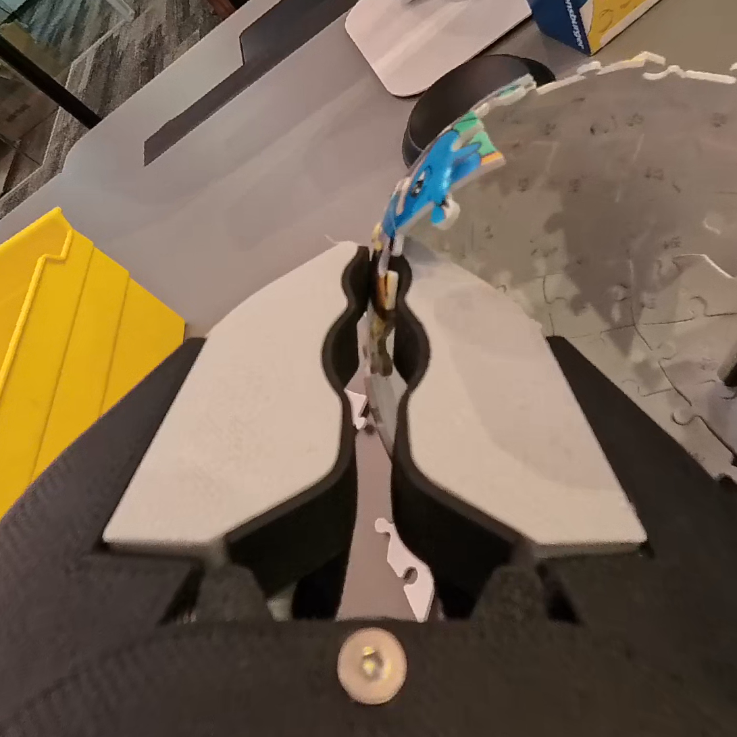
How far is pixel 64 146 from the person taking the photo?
112.80 inches

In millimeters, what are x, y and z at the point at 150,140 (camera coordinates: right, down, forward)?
(-220, -233, 518)

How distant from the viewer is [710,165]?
15.2 centimetres

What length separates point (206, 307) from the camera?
0.35 meters

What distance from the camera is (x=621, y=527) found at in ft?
0.22

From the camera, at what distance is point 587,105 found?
0.15m

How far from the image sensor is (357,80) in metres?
0.37

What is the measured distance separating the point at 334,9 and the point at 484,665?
0.51 meters

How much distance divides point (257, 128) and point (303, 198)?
0.12m

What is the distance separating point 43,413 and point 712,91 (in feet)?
0.88

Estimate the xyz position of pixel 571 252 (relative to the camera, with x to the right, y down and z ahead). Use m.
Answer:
(0.072, -0.043, 0.188)

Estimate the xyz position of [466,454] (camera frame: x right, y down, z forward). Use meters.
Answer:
(0.013, 0.010, 0.076)

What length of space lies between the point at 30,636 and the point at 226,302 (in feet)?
0.97

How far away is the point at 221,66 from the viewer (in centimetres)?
50.7

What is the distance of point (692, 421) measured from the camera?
0.18 m

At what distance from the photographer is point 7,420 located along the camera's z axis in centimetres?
22.2
